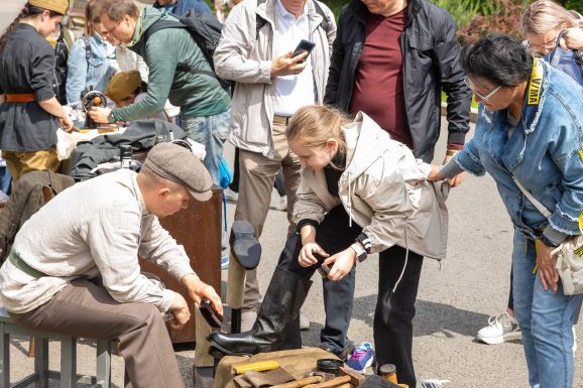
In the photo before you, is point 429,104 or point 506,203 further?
point 429,104

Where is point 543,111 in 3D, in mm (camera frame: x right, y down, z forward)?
(955, -314, 3691)

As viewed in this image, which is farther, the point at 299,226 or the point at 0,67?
the point at 0,67

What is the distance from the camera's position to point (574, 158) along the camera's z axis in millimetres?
3702

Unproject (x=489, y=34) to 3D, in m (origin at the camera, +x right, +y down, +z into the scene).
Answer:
(0.76, -0.61, 3.74)

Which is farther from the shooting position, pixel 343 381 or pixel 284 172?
pixel 284 172

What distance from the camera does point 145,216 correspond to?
4.21 m

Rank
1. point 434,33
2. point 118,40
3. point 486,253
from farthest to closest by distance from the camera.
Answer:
point 486,253
point 118,40
point 434,33

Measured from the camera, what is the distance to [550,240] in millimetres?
3856

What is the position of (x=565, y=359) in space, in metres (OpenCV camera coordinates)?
(1.13, 0.68, 3.99)

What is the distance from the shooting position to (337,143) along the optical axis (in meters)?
4.15

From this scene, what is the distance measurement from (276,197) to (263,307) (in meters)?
4.87

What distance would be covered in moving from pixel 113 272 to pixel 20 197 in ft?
6.63

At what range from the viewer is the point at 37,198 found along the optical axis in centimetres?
565

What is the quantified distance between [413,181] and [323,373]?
3.16ft

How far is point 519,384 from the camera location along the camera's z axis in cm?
505

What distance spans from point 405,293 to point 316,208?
1.86ft

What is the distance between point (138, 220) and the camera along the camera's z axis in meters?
3.97

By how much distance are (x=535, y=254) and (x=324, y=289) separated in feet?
4.38

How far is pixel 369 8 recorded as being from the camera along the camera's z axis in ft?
16.5

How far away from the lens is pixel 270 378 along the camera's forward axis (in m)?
3.84

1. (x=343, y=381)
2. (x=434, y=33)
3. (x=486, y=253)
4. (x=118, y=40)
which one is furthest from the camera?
(x=486, y=253)

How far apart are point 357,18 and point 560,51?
1063mm
